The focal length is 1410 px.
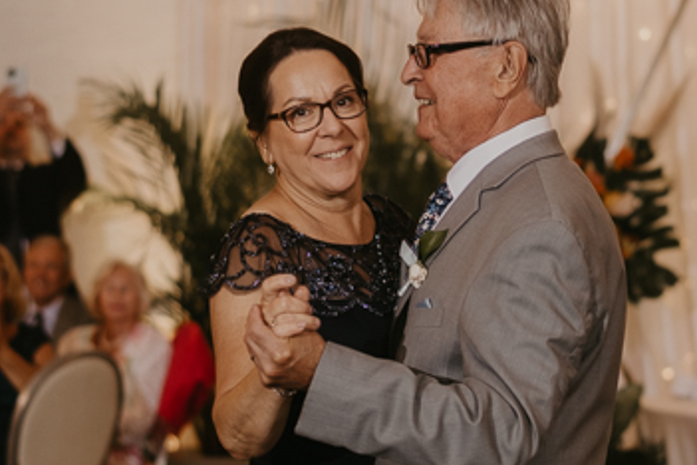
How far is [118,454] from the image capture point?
5.32 meters

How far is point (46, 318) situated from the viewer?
238 inches

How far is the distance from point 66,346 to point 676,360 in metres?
2.82

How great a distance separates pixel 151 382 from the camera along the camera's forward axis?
18.0 ft

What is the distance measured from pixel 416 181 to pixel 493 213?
401 cm

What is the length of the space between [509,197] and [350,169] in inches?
15.7

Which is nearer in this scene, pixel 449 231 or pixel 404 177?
pixel 449 231

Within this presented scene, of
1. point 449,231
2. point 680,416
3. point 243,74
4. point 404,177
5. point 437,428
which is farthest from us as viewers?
point 404,177

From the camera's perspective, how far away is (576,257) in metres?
1.65

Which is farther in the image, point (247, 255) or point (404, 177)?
point (404, 177)

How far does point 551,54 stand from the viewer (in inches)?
73.1

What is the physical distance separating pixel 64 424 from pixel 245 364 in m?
2.80

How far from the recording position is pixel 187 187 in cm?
623

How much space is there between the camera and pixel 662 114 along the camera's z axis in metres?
6.58

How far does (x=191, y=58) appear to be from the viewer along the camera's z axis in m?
6.99

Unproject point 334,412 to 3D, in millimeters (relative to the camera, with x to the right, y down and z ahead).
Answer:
(-15, 199, 1557)

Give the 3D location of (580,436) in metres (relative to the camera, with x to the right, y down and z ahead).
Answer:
(0.29, 0.26, 1.77)

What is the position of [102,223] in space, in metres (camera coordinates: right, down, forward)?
(-1.26, -0.05, 7.24)

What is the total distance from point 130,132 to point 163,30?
55cm

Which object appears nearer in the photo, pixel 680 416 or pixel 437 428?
pixel 437 428

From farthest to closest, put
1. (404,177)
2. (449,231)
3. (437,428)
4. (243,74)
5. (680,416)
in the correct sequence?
(404,177) → (680,416) → (243,74) → (449,231) → (437,428)

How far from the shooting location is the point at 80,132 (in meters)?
7.27

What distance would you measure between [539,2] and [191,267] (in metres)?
4.42
